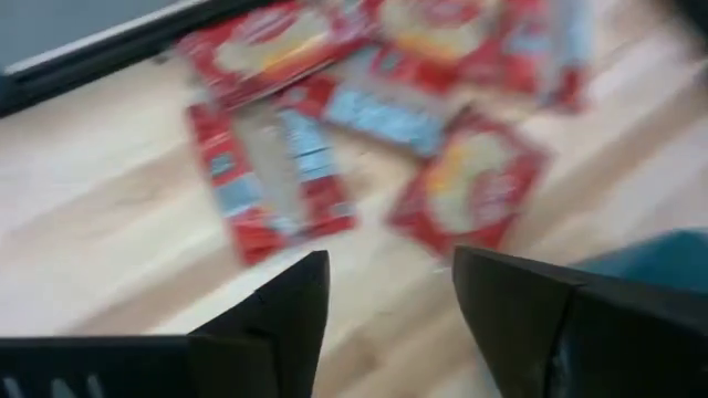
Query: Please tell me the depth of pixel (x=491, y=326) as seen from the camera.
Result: Around 0.081m.
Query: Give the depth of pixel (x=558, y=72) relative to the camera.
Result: Around 0.417m.
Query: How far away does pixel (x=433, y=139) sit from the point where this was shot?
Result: Around 0.363m.
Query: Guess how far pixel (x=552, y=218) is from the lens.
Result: Around 0.383m.
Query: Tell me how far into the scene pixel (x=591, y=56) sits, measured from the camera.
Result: Around 0.451m.
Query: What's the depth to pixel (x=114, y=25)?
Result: Around 0.347m.
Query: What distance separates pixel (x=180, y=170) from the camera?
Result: Around 0.328m.
